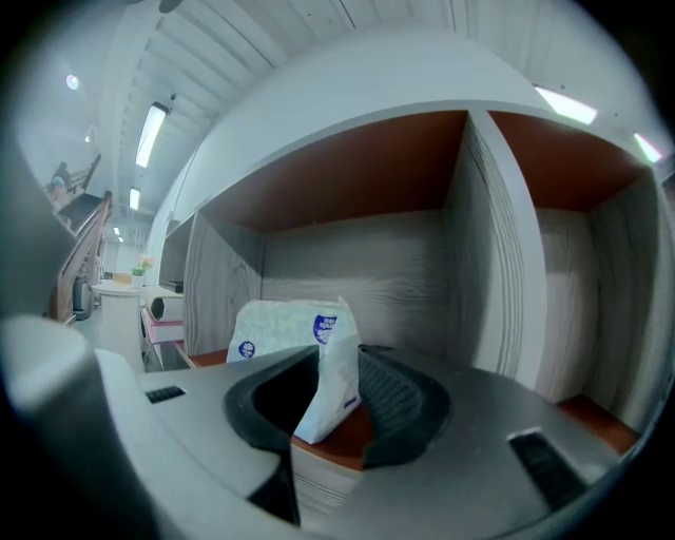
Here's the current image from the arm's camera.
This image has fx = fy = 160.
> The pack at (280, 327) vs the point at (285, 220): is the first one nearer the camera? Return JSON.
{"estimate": true}
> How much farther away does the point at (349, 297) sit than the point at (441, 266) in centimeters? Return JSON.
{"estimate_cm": 4.3}
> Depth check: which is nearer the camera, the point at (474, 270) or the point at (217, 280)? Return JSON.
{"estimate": "point at (474, 270)"}
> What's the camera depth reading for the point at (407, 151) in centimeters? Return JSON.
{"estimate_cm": 9.6}
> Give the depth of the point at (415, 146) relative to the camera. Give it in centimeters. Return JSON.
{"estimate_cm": 9.0}
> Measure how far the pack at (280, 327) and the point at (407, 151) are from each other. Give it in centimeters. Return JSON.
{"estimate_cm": 17.5}
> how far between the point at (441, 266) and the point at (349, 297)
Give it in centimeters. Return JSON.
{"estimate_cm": 11.9}
